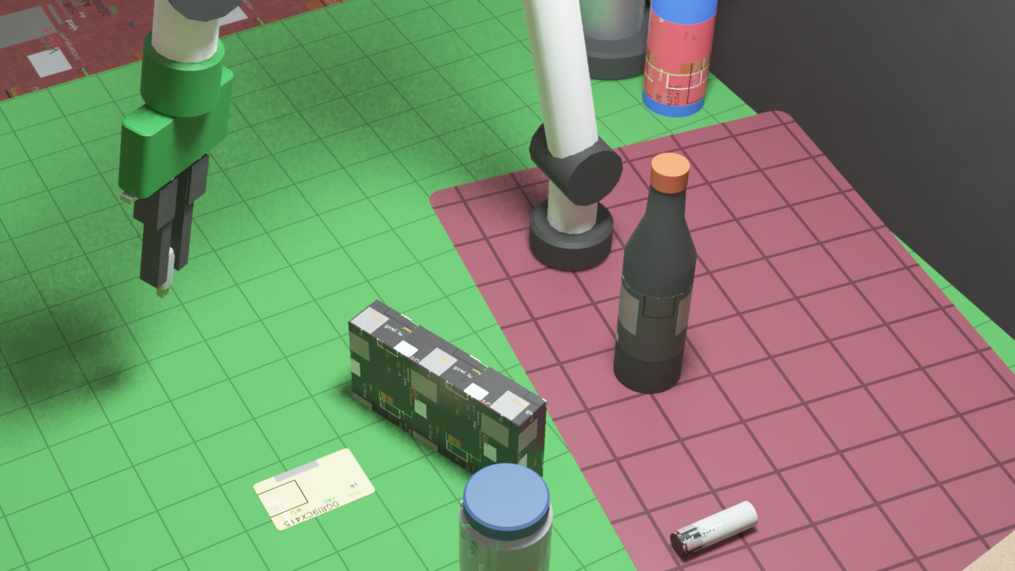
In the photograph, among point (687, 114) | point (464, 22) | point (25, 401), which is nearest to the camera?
point (25, 401)

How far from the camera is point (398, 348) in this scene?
1.30 meters

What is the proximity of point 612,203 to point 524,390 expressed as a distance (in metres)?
0.36

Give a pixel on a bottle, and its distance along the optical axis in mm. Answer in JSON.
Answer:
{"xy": [657, 285], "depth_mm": 1311}

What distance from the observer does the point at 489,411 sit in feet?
4.14

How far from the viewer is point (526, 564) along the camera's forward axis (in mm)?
1134

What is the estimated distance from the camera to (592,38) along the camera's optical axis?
1.74 m

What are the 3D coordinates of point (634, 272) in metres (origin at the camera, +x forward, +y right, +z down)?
(1.315, 0.103, -0.011)

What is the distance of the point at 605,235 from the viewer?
59.13 inches

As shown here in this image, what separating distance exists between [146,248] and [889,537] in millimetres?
632

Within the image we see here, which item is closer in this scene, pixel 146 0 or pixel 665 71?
pixel 665 71

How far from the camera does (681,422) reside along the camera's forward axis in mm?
1376

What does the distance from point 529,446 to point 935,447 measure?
354mm

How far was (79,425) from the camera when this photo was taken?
1.36 meters

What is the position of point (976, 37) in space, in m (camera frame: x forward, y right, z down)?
(1.741, 0.508, -0.269)

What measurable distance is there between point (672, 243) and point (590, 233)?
213 millimetres

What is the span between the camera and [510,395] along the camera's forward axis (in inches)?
49.92

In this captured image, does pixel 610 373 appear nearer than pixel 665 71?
Yes

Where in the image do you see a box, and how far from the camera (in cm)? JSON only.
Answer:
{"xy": [443, 393], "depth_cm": 129.0}
